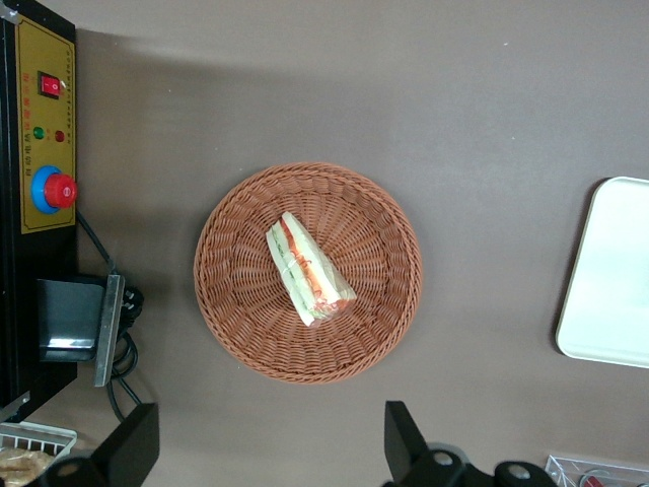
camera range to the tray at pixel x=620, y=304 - 56.5 centimetres
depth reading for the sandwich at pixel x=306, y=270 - 45.5 centimetres
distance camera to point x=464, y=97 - 52.0 centimetres
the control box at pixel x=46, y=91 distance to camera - 44.0 centimetres
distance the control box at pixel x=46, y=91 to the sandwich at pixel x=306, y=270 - 35.6 centimetres
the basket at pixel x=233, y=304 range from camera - 54.7 centimetres
